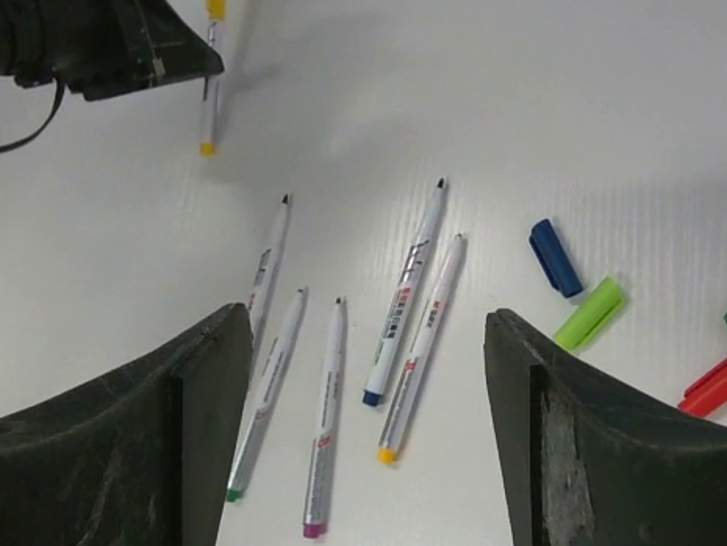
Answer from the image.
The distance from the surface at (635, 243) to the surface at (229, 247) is 253 millimetres.
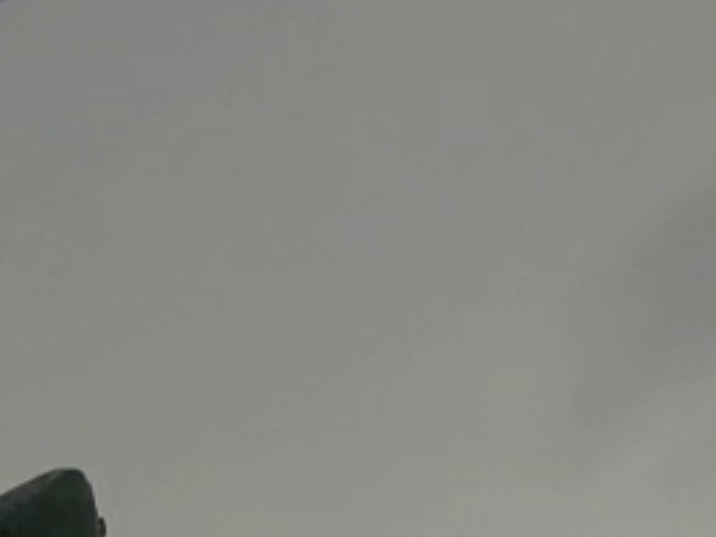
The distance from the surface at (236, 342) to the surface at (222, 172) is 90 millimetres.
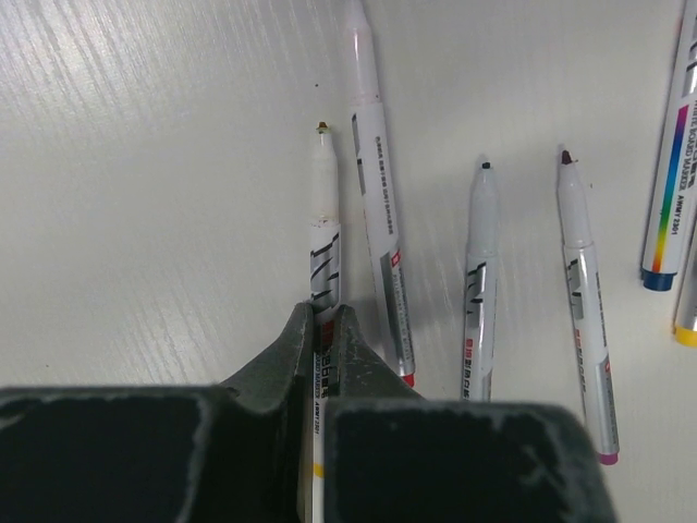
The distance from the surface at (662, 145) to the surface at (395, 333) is 110 millimetres.
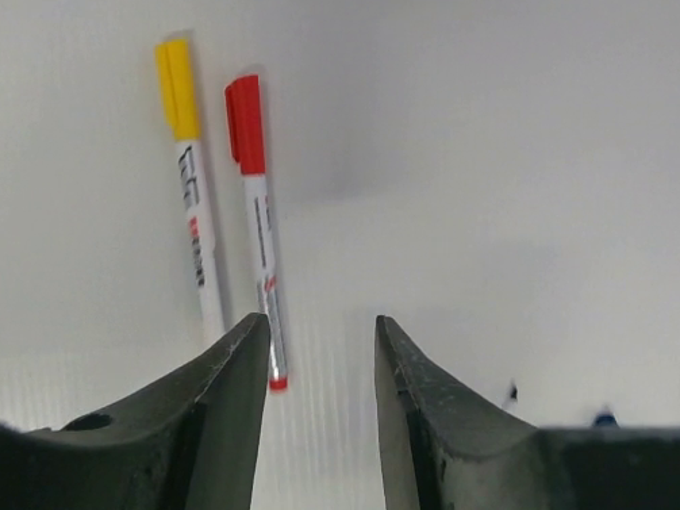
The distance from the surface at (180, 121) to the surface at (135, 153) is 24 millimetres.
